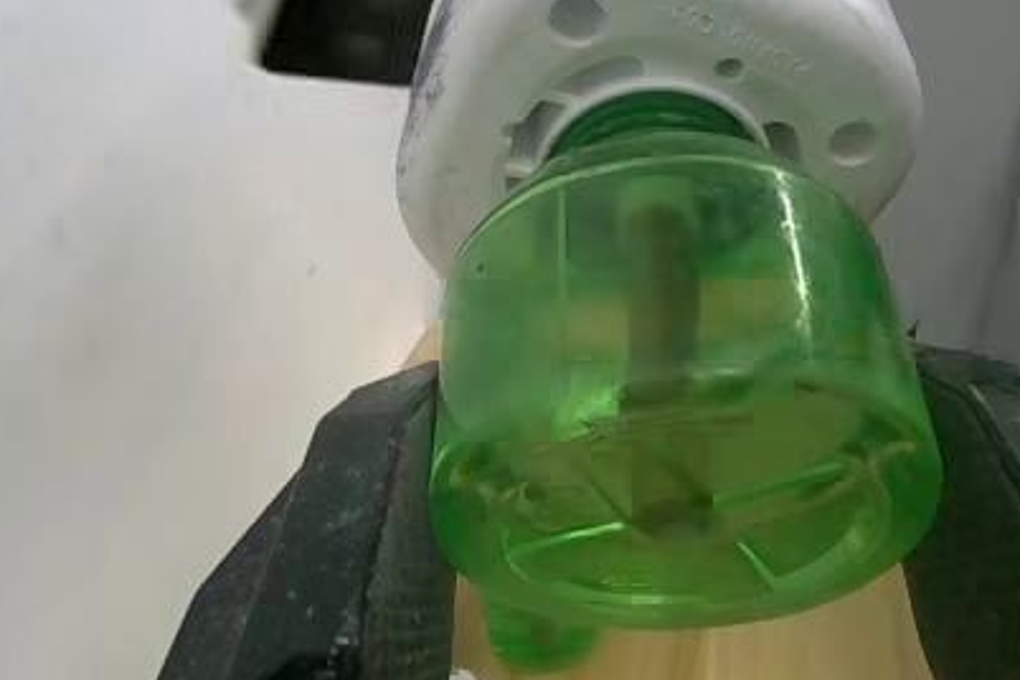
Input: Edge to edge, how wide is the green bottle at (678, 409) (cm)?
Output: Best guess: 3.9 cm.
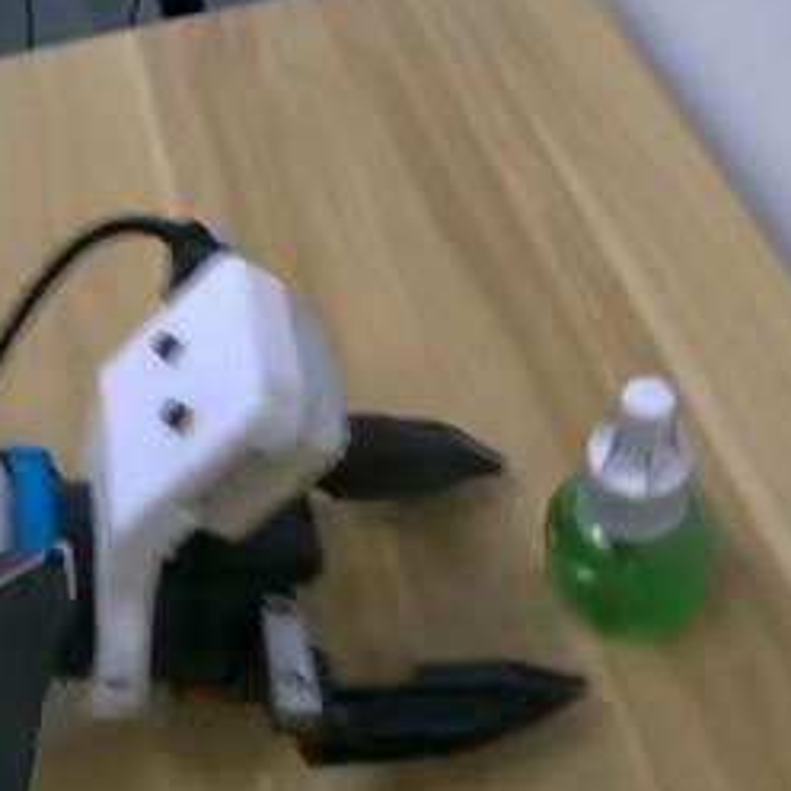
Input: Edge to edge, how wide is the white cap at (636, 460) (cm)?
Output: Best guess: 2.6 cm.
